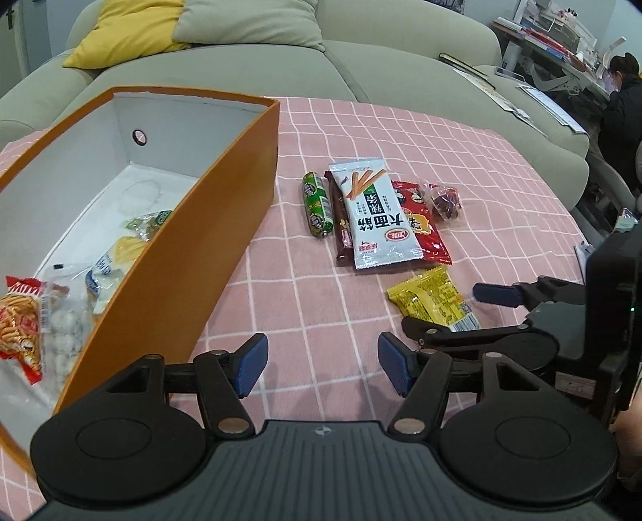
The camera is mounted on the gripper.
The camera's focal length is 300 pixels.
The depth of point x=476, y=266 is 29.8 centimeters.
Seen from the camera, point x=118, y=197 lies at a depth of 27.9 centimeters.
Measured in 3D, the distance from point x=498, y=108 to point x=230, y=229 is 88.3 centimeters.
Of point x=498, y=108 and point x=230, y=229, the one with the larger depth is point x=498, y=108.
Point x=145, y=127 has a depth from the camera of 26.6 centimeters.
